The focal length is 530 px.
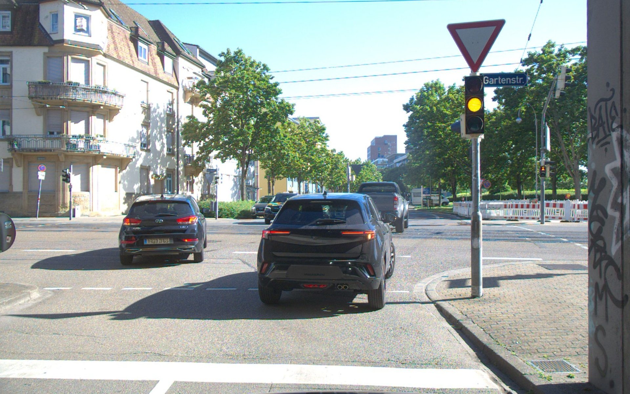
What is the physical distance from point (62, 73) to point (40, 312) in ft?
107

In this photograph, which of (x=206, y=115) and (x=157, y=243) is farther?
(x=206, y=115)

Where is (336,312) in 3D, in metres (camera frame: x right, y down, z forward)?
(0.21, 1.45, 6.78)

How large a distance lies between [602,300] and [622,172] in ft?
3.31

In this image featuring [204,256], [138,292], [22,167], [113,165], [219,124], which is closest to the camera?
[138,292]

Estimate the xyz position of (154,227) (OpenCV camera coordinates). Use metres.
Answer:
(-3.48, 0.67, 11.11)

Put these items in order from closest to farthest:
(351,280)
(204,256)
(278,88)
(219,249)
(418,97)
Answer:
(351,280) → (204,256) → (219,249) → (278,88) → (418,97)

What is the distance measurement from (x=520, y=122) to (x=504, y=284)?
35.5 meters

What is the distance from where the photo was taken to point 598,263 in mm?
4193

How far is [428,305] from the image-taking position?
7547 millimetres

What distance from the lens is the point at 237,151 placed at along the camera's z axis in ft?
170

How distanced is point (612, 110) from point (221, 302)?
562 centimetres

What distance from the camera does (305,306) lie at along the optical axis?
6796mm

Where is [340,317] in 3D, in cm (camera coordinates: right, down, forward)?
(26, 149, 673)

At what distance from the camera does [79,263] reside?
12065mm

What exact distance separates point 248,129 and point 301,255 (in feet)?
121

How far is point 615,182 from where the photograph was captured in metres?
3.94

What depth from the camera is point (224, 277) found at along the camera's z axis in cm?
998

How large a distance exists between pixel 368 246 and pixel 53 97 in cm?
3410

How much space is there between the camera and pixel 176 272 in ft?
35.5

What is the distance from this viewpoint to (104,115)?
3792 cm

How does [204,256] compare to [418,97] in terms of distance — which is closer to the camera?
[204,256]

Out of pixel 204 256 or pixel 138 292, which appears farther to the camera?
pixel 204 256
